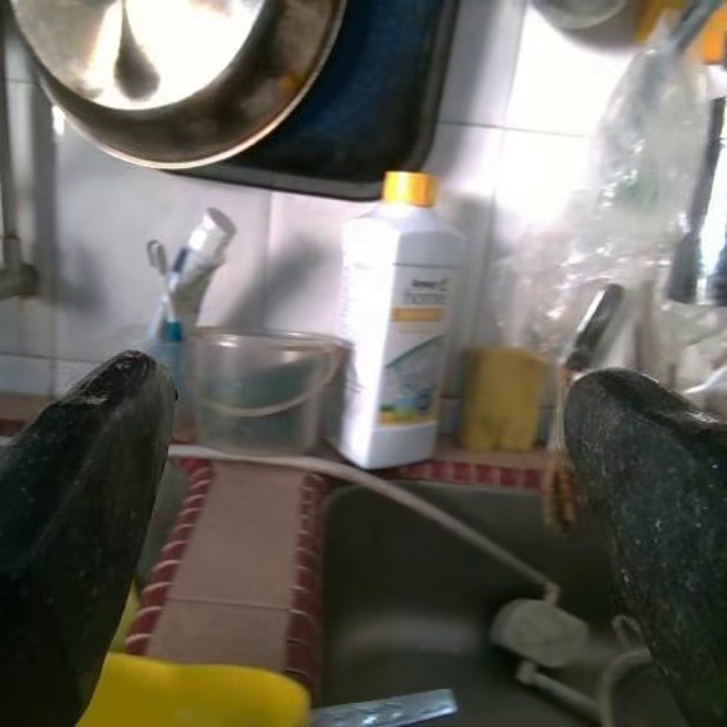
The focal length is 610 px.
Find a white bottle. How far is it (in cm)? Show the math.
Position in the image: (402, 250)
Opposite edges: (390, 465), (407, 174)
Span in pixels = √((407 - 390)² + (465 - 174)²) = 291 px
Actual span ≈ 22.5 cm
Depth = focal length · actual span / span in pixels = 610 · 22.5 / 291 = 47.2 cm
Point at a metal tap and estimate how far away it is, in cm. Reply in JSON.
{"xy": [724, 258], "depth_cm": 33.9}
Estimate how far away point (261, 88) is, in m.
0.438
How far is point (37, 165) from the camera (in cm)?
52.4
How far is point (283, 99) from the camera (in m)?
0.445
